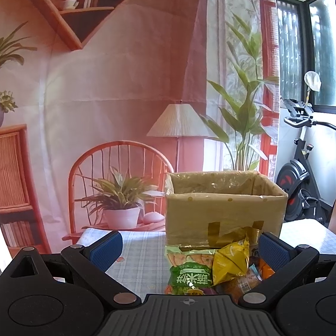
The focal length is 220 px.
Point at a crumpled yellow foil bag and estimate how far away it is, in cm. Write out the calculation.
Position in the image: (230, 260)
Edges: (211, 267), (249, 255)
Size in pixels = sqrt((249 - 211)^2 + (267 - 255)^2) = 40 px
Real size: about 8.0 cm
Distance = focal length * real size / size in pixels = 220 * 8.0 / 40 = 44.0 cm
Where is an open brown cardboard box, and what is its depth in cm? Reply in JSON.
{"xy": [224, 215], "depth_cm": 49.6}
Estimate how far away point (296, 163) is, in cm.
155.1
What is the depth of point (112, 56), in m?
0.61
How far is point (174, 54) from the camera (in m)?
0.68
